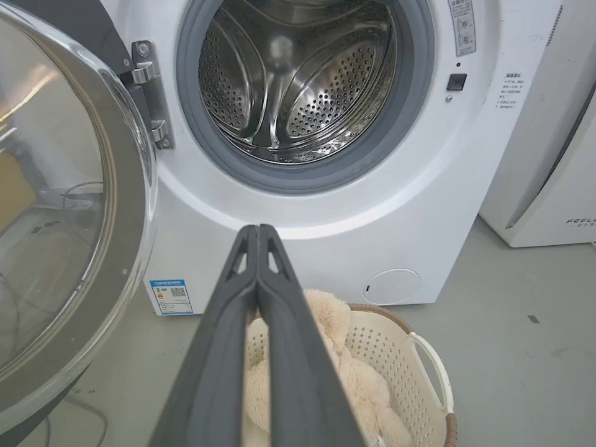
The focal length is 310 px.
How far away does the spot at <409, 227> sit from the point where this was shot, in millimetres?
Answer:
545 millimetres.
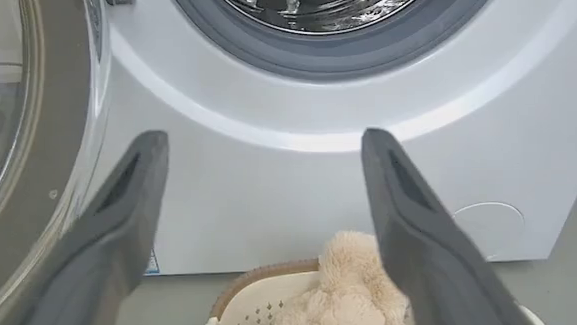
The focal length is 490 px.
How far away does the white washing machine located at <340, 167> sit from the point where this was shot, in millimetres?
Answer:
554 millimetres.
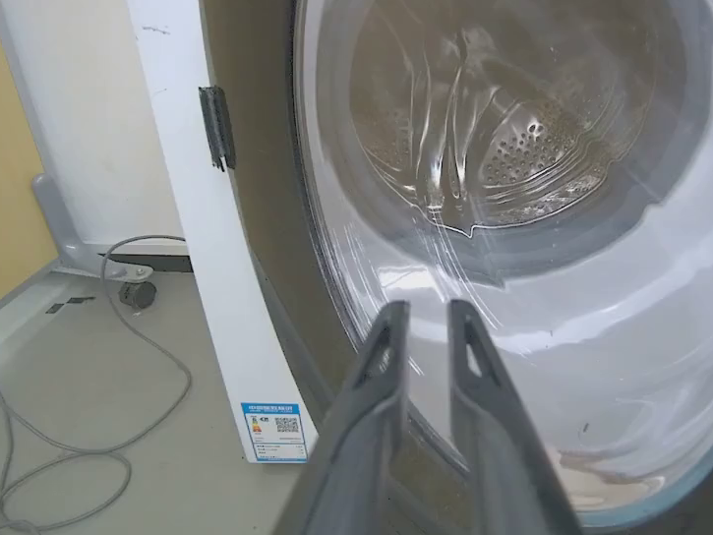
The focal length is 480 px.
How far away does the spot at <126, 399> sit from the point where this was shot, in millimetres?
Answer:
830 millimetres.
